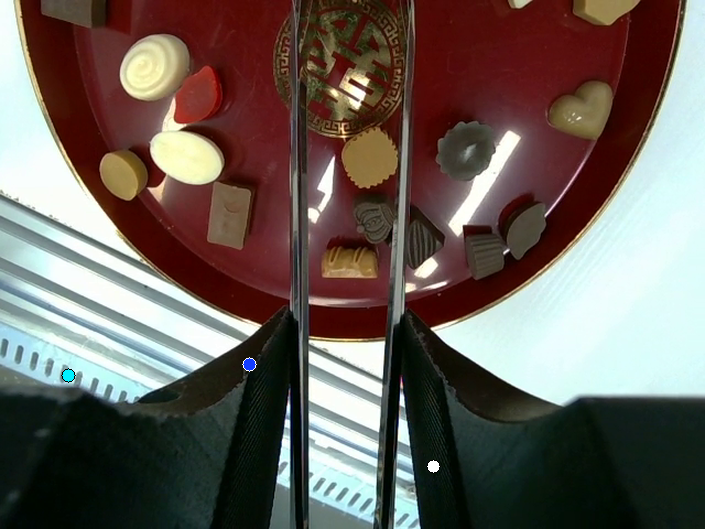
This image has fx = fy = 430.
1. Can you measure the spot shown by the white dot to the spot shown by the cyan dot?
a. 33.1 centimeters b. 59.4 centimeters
a
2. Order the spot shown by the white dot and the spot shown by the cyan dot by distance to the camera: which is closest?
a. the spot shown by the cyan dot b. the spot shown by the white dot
b
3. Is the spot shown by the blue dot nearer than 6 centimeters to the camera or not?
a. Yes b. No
b
